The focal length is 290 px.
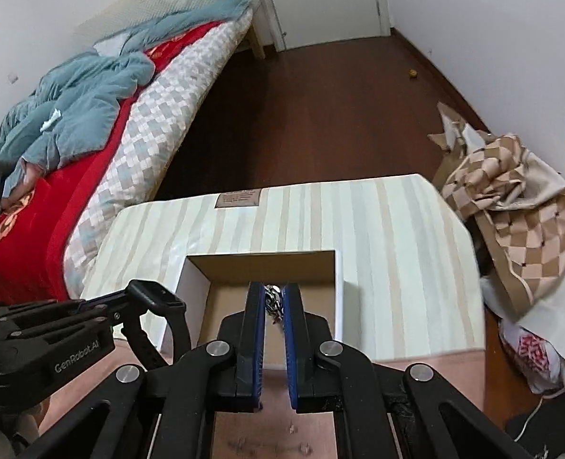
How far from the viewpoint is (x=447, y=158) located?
2.374 ft

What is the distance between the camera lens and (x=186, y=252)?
0.42m

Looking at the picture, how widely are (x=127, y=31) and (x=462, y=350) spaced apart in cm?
253.7

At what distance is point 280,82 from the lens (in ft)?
5.29

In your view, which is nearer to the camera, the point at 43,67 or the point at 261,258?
the point at 261,258

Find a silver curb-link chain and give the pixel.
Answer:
(273, 303)

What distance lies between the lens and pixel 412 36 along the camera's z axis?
1432 mm

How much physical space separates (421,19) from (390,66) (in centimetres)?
37.6

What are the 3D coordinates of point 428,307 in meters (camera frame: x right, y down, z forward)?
(0.162, 0.087, 0.288)

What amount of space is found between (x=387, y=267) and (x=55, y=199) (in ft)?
2.24

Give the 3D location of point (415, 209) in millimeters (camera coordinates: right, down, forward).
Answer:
(178, -25, 362)

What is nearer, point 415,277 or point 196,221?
point 415,277

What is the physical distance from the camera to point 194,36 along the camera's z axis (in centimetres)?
114.9

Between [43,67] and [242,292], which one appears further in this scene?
[43,67]

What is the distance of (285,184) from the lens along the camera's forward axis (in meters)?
1.09

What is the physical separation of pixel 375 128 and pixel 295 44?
1.30 m

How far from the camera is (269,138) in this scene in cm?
128.5

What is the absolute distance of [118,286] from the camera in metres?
0.41
